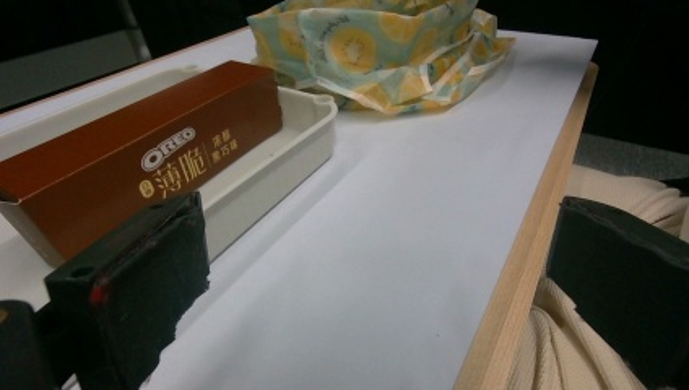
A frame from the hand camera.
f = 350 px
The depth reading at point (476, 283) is one hundred eighty-four millimetres.
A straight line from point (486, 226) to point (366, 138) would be one hundred twenty-eight millimetres long.
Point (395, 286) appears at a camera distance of one hundred eighty-five millimetres.
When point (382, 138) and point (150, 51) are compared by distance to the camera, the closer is point (382, 138).
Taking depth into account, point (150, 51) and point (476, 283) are one thousand nine hundred sixty-two millimetres apart.
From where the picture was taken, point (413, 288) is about one hundred eighty-four millimetres away.
